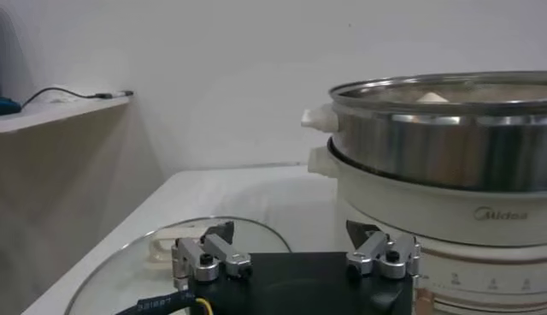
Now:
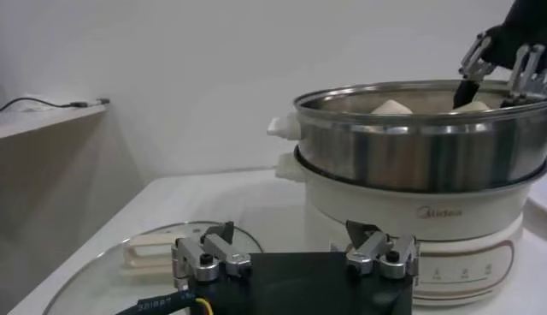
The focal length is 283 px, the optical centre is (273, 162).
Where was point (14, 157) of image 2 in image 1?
[42, 147]
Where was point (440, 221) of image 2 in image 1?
[500, 224]
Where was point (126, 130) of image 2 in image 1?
[149, 122]
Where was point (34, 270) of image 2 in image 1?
[60, 258]
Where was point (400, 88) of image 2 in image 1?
[444, 81]
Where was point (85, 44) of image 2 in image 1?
[110, 35]
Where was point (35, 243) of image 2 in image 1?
[61, 232]
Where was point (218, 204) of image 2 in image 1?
[241, 198]
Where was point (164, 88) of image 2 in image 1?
[188, 80]
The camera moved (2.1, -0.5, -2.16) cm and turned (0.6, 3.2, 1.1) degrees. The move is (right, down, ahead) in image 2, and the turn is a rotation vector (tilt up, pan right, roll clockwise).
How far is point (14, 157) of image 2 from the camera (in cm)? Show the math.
Match in image 1: (42, 147)
Lens distortion: small
With the camera's turn undone = (42, 147) rotated by (-0.6, -3.2, -1.1) degrees = (14, 154)
Parallax in y = 154 - 157 = -3 px, too small to triangulate
Depth ≈ 80.6 cm
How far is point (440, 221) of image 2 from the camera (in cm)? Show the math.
Match in image 1: (500, 224)
Lens distortion: small
With the camera's turn undone = (500, 224) rotated by (-0.6, -3.2, -1.1) degrees = (477, 220)
Parallax in x = 477 - 440 = 37 px
Pixels from centre = 477 - 273 = 204 px
Depth = (focal length · move right - pixels from centre · move ahead) / parallax = (283 · 2.1 - 204 · (-2.16)) / 37 = (594.3 - (-440.64)) / 37 = 1034.94 / 37 = 28.0 cm
